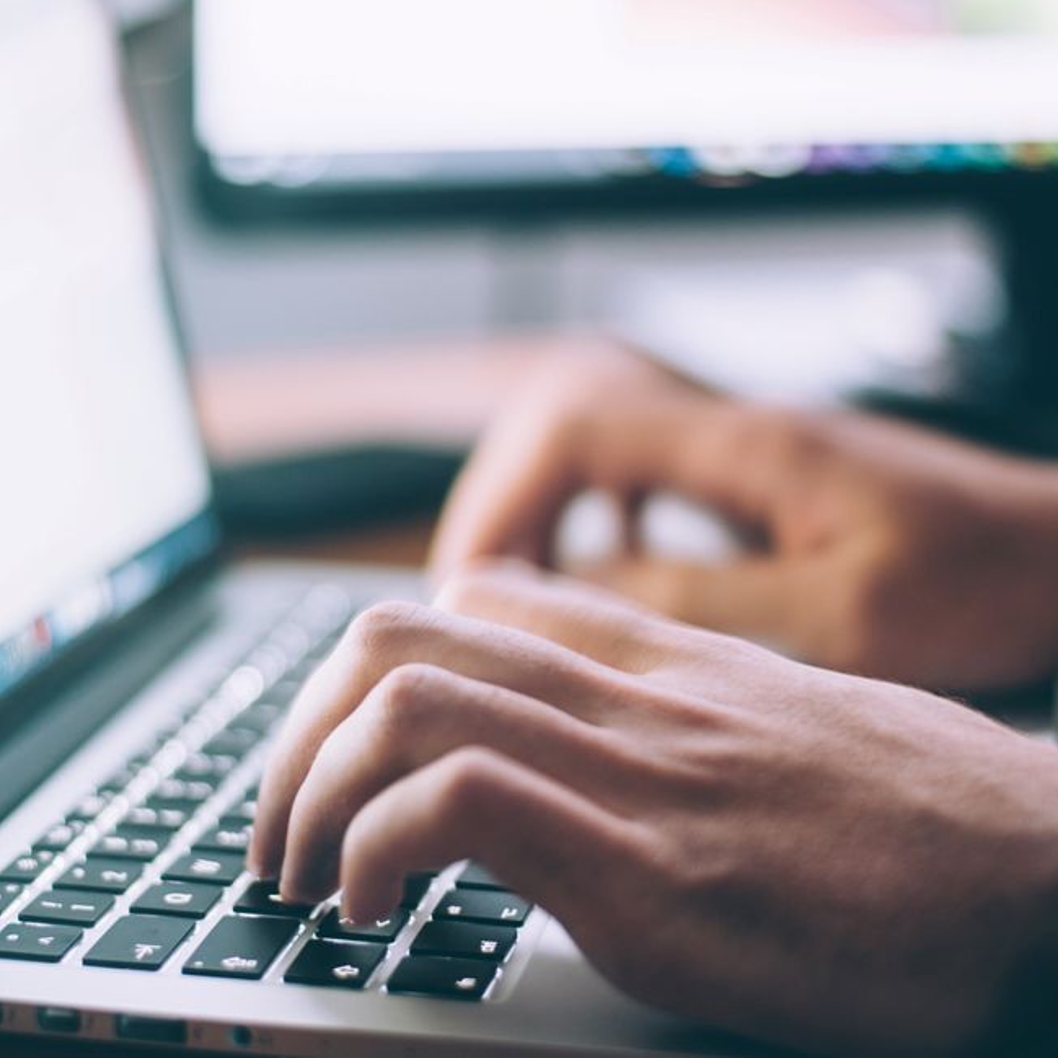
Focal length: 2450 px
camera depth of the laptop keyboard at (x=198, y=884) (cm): 49.2
